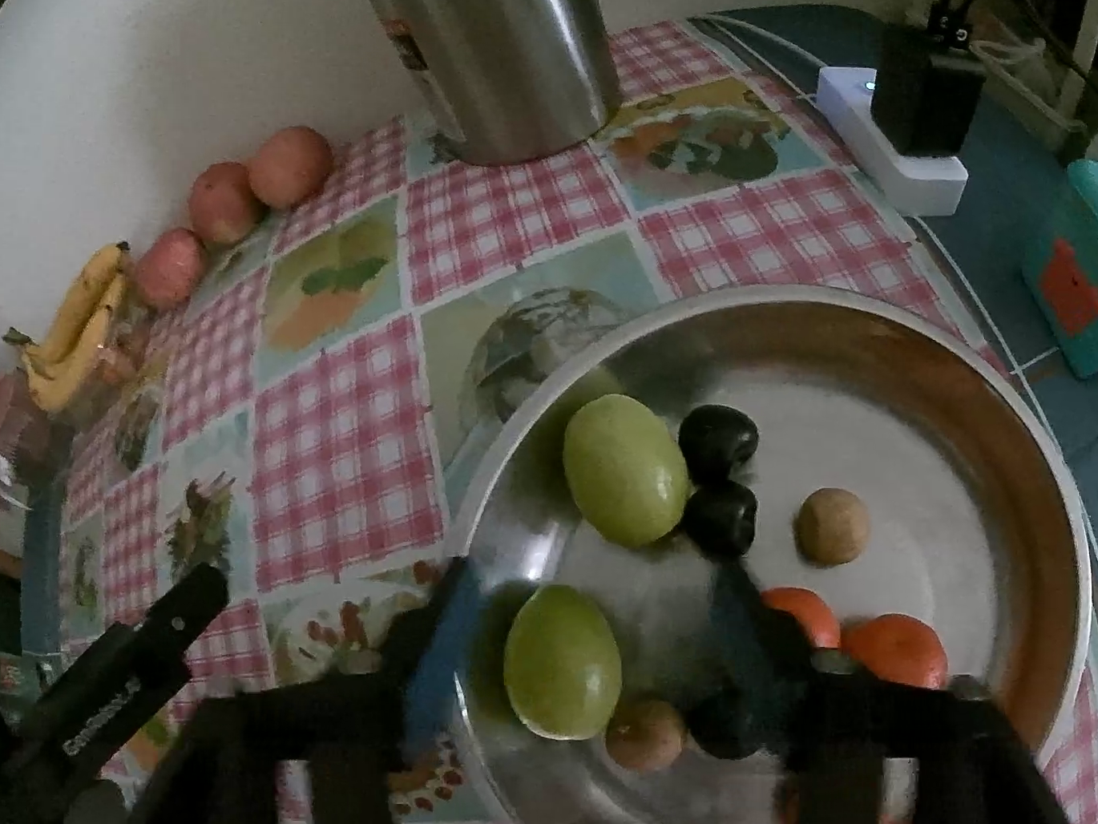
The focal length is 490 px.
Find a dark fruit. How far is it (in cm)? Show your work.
Pixel: (716, 438)
Edge pixels: (706, 404), (731, 472)
Size in pixels = sqrt((731 - 706)^2 + (472 - 404)^2) = 72 px
Real size ≈ 2.5 cm
Distance from the camera = focal length * real size / size in pixels = 490 * 2.5 / 72 = 17.0 cm
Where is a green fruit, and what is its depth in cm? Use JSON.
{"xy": [560, 648], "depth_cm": 14.0}
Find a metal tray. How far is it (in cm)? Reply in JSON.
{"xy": [867, 401], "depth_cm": 16.8}
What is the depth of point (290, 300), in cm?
27.1
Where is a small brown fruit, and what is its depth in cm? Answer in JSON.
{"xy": [832, 525], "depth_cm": 14.4}
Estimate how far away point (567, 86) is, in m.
0.230
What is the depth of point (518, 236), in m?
0.240
